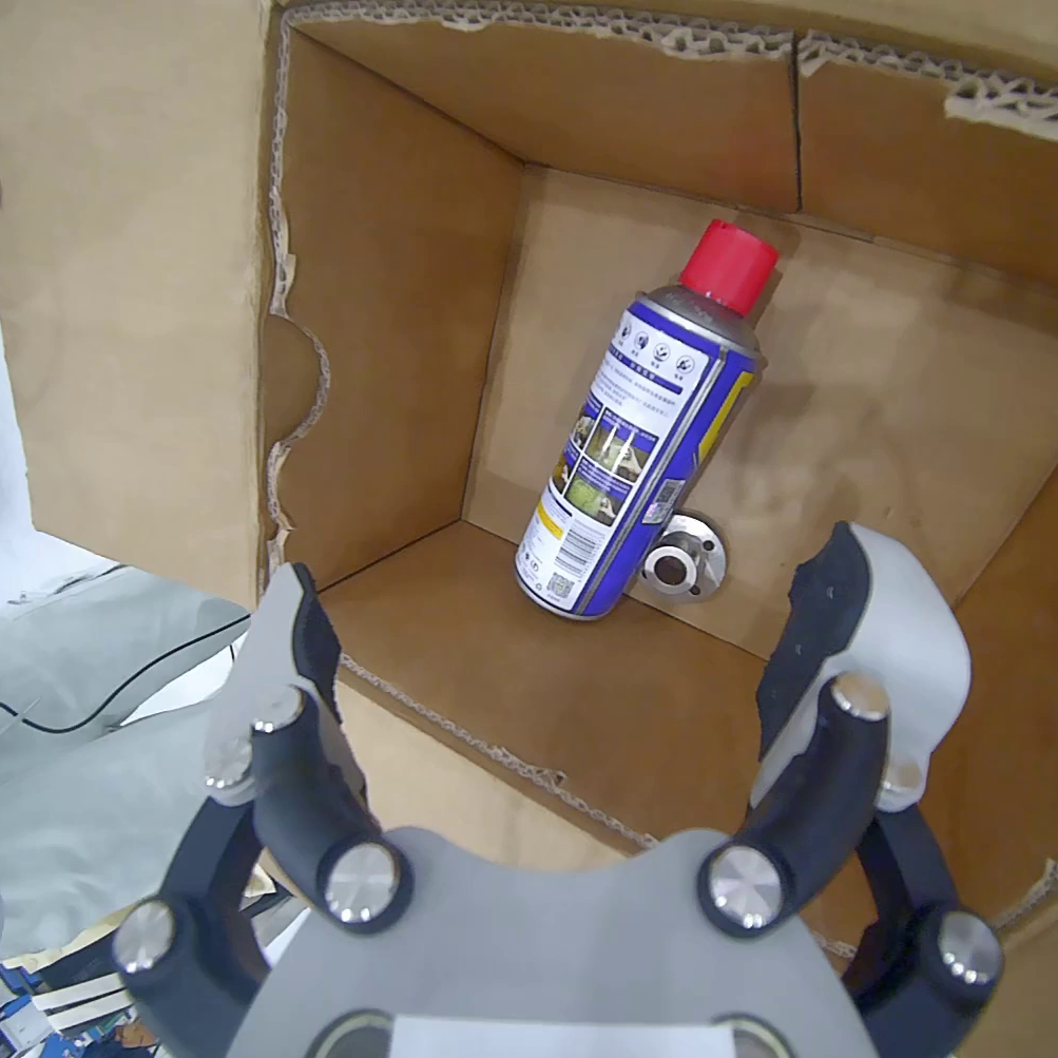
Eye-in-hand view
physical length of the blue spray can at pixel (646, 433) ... 196 millimetres
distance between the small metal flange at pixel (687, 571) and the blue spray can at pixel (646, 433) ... 97 millimetres
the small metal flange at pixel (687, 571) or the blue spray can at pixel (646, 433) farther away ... the small metal flange
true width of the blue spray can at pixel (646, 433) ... 65 millimetres
